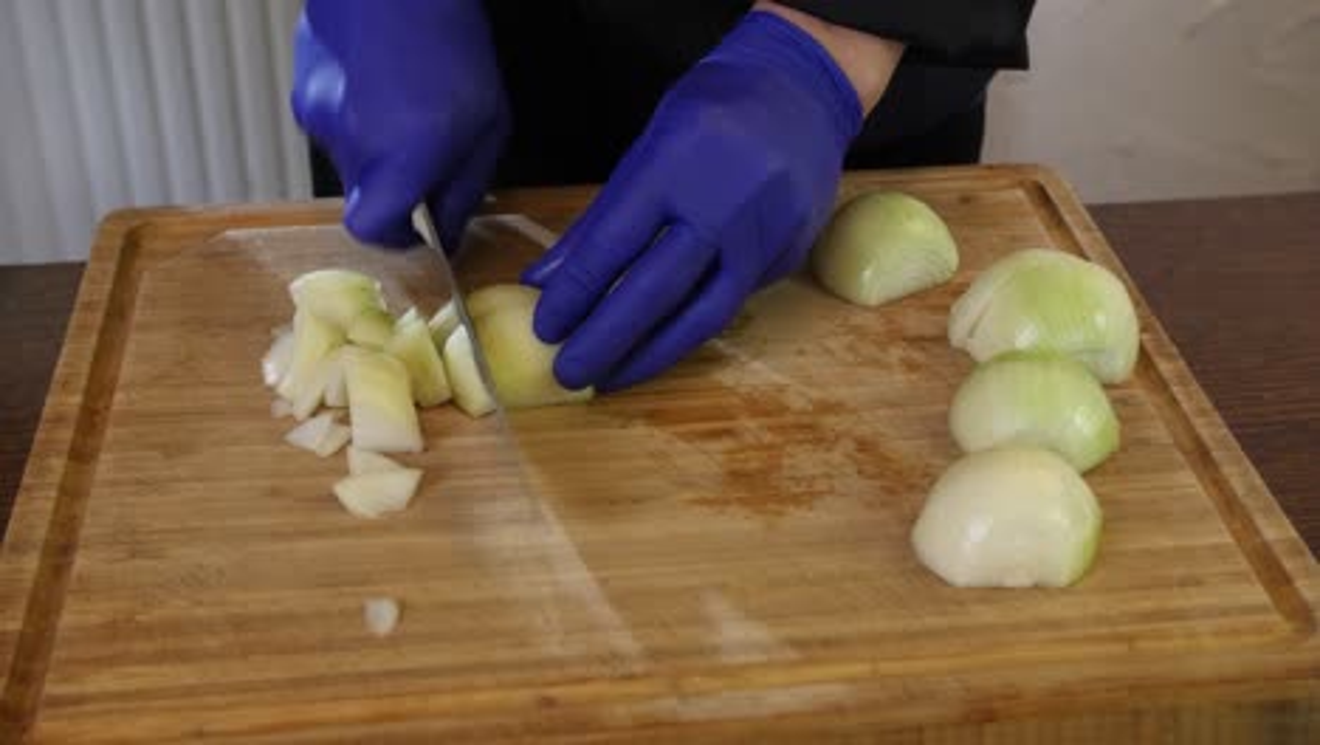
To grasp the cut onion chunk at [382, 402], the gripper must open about 2.5 cm.
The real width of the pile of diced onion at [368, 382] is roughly 8.5 cm.
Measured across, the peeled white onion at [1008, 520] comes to 7.0 cm.
